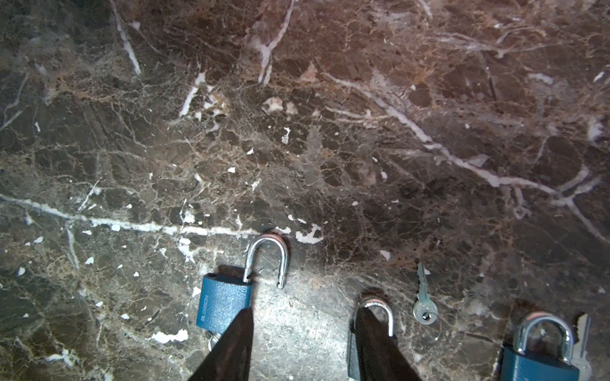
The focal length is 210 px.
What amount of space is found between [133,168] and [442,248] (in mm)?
253

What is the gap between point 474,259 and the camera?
15.0 cm

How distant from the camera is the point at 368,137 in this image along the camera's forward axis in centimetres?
16.2

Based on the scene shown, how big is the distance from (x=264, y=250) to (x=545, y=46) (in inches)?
9.63

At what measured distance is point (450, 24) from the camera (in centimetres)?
15.8

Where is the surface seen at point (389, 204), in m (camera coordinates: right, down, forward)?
(0.064, 0.005, 0.158)

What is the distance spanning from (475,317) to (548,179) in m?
0.103

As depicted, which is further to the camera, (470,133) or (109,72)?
(109,72)

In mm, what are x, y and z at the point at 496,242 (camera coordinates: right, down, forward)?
(136, 29, 149)

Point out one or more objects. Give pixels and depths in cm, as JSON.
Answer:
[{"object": "desk", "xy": [297, 132], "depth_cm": 16.8}, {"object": "open blue padlock", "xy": [227, 297], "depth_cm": 15.4}]

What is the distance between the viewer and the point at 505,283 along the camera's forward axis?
147mm

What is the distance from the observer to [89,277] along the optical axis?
183 millimetres

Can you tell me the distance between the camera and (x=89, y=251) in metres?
0.184

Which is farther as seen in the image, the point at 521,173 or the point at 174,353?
the point at 174,353

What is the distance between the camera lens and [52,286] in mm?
186

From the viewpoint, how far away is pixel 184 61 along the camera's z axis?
0.595ft

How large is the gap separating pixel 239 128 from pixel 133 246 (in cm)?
12.8

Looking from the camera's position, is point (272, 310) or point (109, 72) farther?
point (109, 72)
